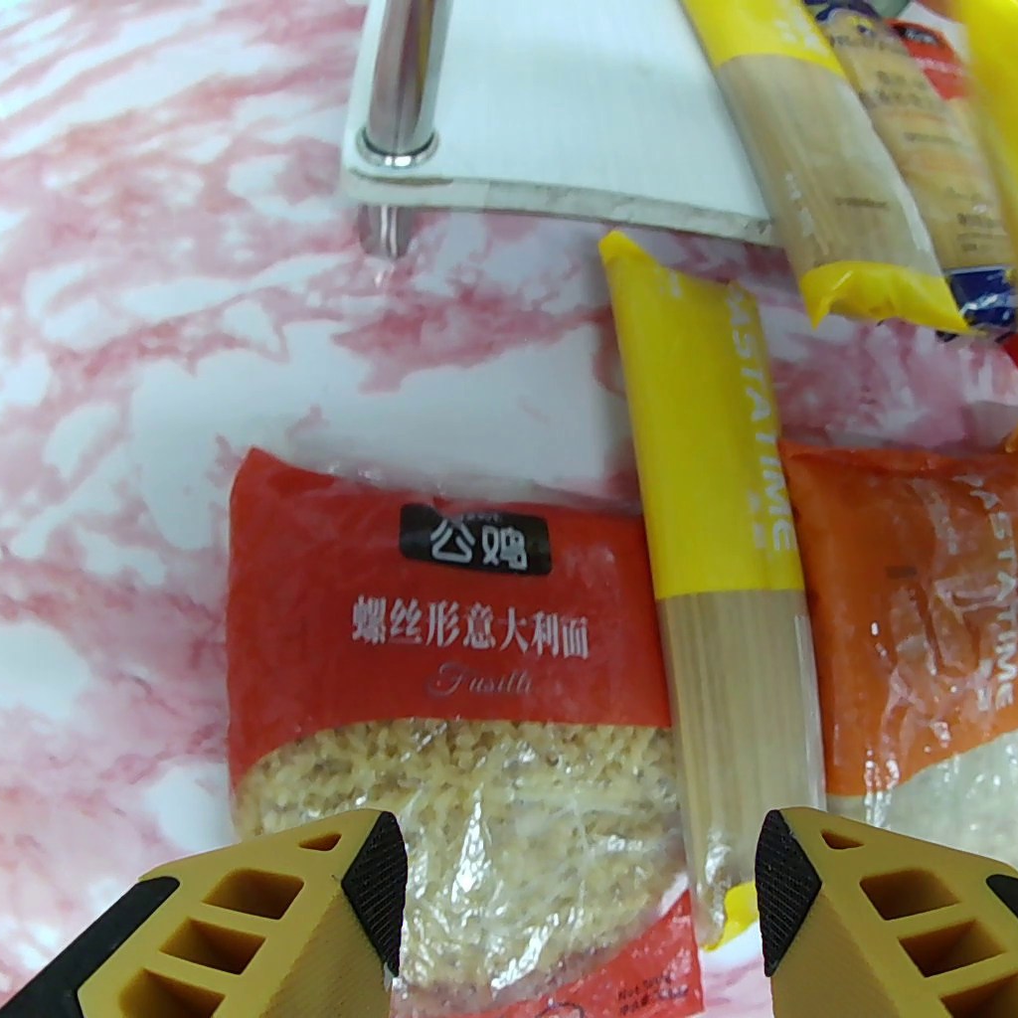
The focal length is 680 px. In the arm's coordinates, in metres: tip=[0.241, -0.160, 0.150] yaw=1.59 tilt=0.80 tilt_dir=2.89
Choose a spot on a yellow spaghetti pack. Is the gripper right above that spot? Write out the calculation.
Yellow spaghetti pack: at (850, 228)
Where the gripper would land: (452, 765)
Gap right in the image ~ 0.135 m
Gap up in the image ~ 0.188 m
Image right, in the arm's axes = (cos(yaw), sin(yaw)) = (cos(1.59), sin(1.59)) = (-0.019, 1.000)
Image up, in the arm's axes = (-sin(yaw), cos(yaw)) = (-1.000, -0.019)
Move = gap right * image right + gap up * image up = 0.135 * (-0.019, 1.000) + 0.188 * (-1.000, -0.019) = (-0.191, 0.131) m
Goal = tip + move = (0.241, -0.160) + (-0.191, 0.131) = (0.050, -0.029) m
Distance to move = sqrt((-0.191)**2 + 0.131**2) = 0.232 m
Lined up (within 0.02 m)? 0.232 >= 0.02, so no
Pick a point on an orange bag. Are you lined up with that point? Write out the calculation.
Orange bag: at (921, 557)
Where the gripper would land: (452, 765)
Gap right in the image ~ 0.191 m
Gap up in the image ~ 0.071 m
Image right, in the arm's axes = (cos(yaw), sin(yaw)) = (cos(1.59), sin(1.59)) = (-0.019, 1.000)
Image up, in the arm's axes = (-sin(yaw), cos(yaw)) = (-1.000, -0.019)
Move = gap right * image right + gap up * image up = 0.191 * (-0.019, 1.000) + 0.071 * (-1.000, -0.019) = (-0.075, 0.190) m
Goal = tip + move = (0.241, -0.160) + (-0.075, 0.190) = (0.166, 0.030) m
Distance to move = sqrt((-0.075)**2 + 0.190**2) = 0.204 m
Lined up (within 0.02 m)? 0.204 >= 0.02, so no
